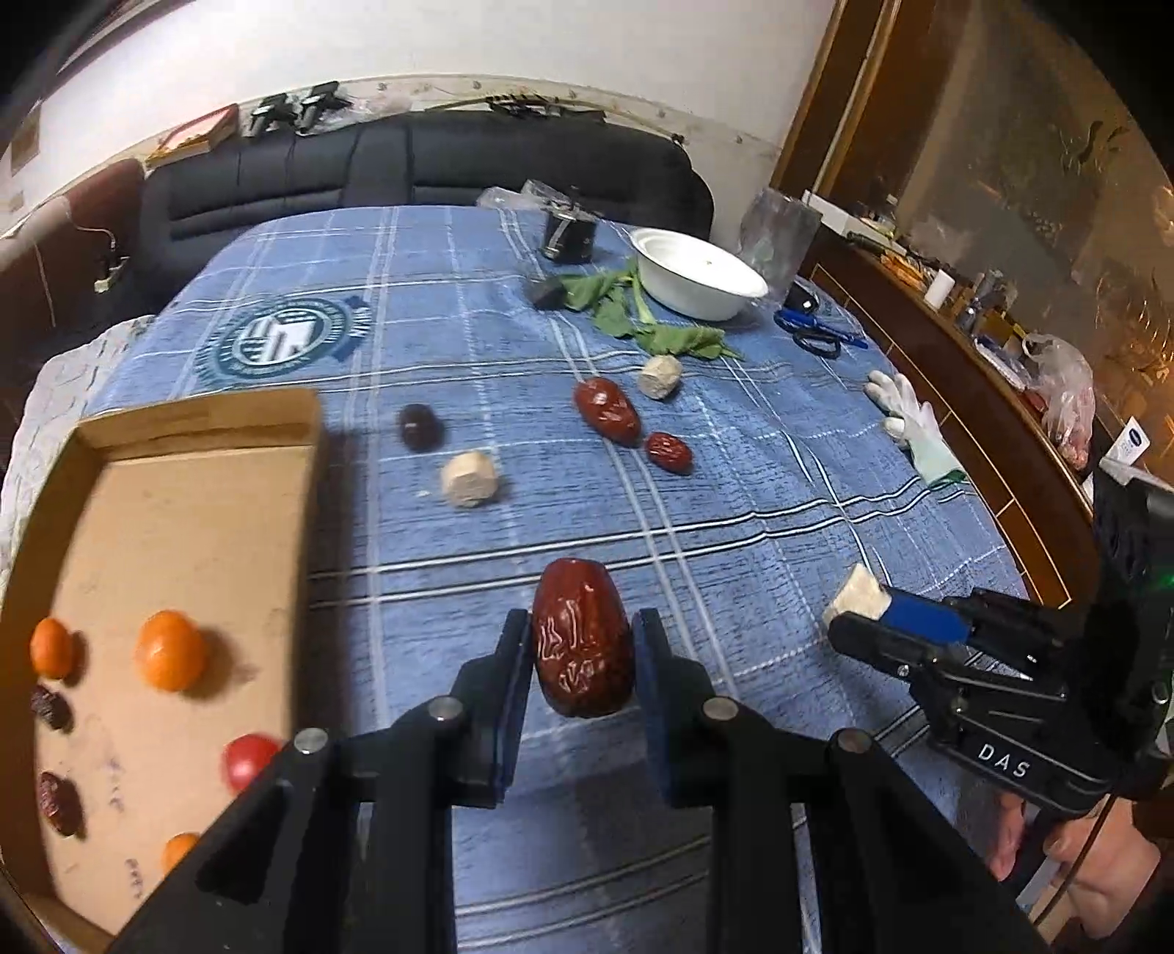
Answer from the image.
1. Relative to the big wrinkled red date @ (582, 637), how far left/right, up/down and forward/back is the white work glove @ (914, 426), using the camera's directions? Measure in mm. No need to be exact. Use signs: + is left and up and forward.
-327, +109, +245
2. In comparison with the large red date @ (606, 410), is the white work glove positioned left or right in the photo?
right
3. For the dark round fruit @ (420, 426) to end up at the white work glove, does it shift right or left?
right
4. Which way must the blue checked cloth @ (456, 309) move to reach the white work glove, left or right?
right
5. Versus the white work glove, is the black cylinder further right or further left in the image?
left
